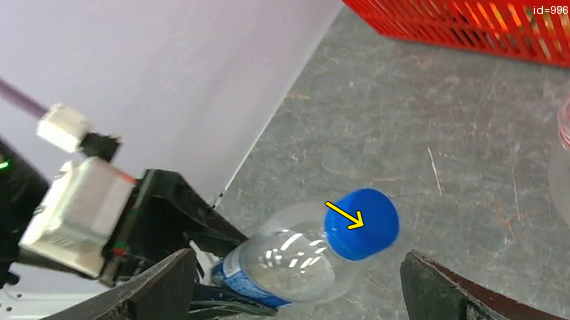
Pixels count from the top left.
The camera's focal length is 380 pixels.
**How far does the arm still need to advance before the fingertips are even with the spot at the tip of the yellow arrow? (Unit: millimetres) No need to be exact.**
19 millimeters

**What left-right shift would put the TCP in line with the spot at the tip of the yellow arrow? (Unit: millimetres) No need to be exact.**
28 millimeters right

